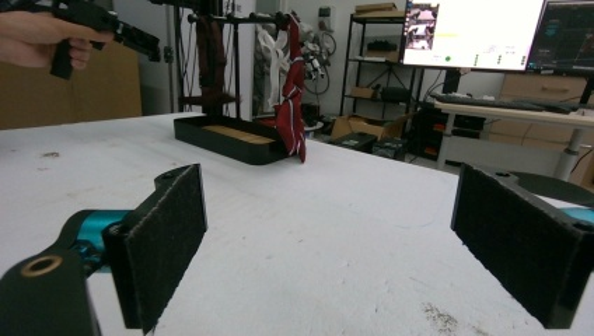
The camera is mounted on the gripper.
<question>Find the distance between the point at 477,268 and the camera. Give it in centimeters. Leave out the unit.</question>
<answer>22</answer>
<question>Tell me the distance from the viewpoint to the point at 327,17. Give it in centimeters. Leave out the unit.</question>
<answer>326</answer>
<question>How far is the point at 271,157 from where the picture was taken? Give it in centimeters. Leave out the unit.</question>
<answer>41</answer>
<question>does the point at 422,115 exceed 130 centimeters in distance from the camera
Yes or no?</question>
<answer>yes</answer>
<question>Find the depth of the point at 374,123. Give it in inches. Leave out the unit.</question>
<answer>109</answer>
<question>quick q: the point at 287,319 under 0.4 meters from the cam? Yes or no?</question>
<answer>yes</answer>
